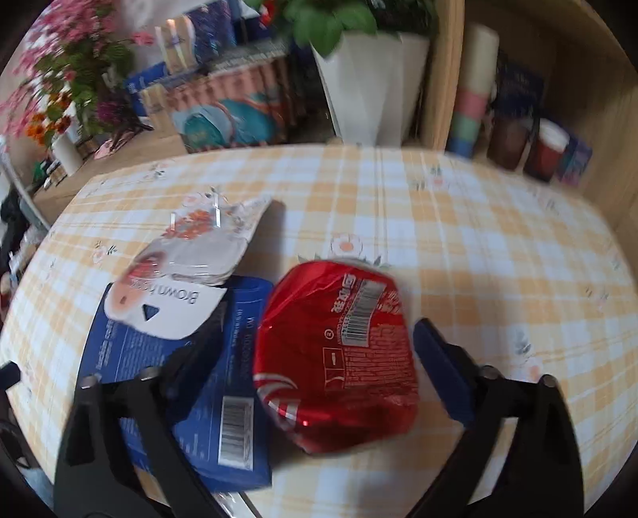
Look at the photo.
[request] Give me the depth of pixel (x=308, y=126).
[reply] About 41.8 centimeters.
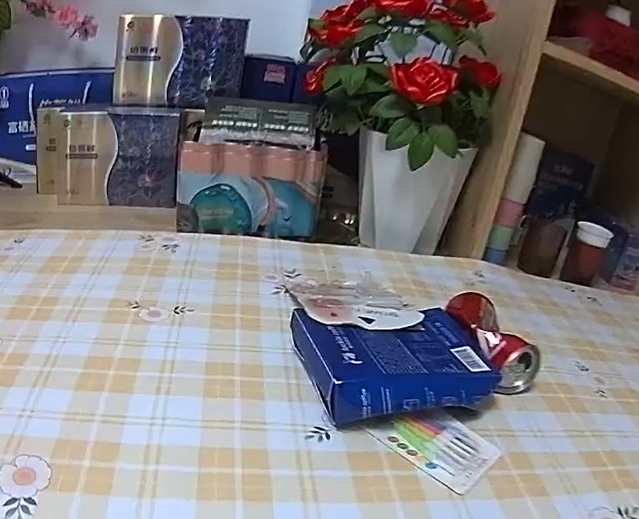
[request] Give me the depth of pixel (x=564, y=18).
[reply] About 85.5 centimeters.
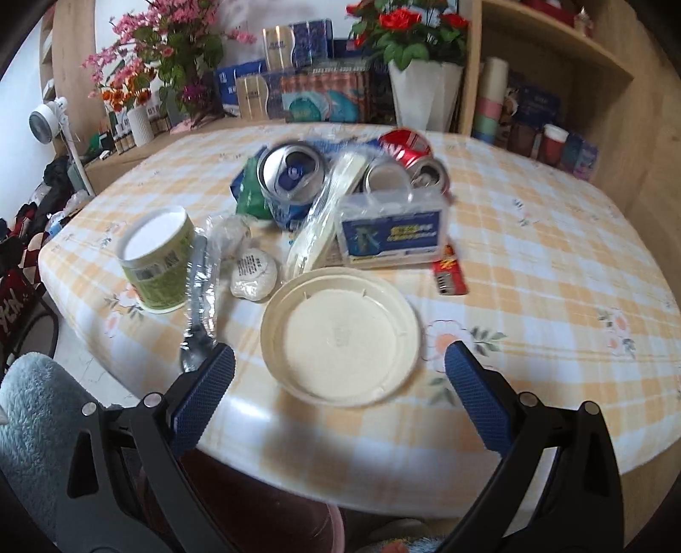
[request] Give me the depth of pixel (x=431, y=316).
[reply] About 17.0 centimeters.
